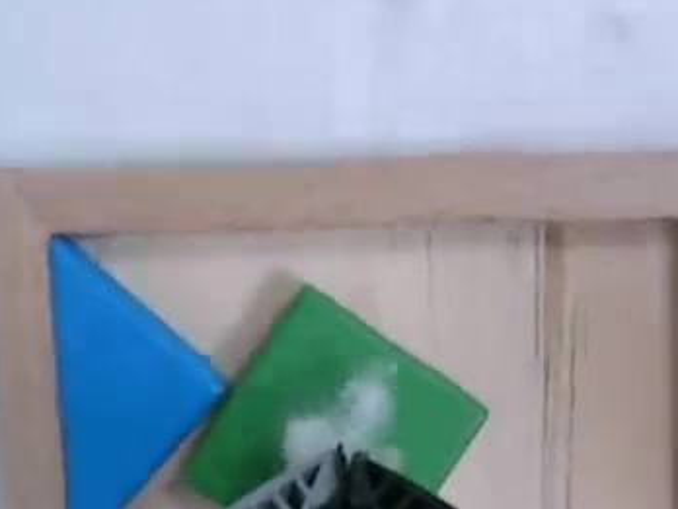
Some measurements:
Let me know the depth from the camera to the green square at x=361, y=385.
13.2 centimetres
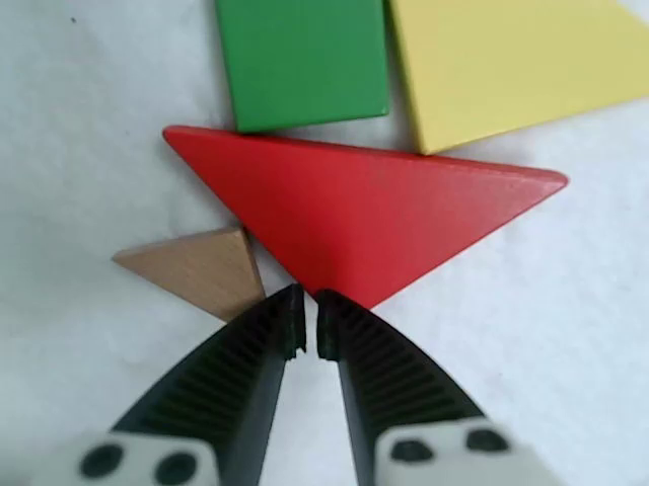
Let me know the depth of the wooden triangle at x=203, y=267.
11.4 centimetres
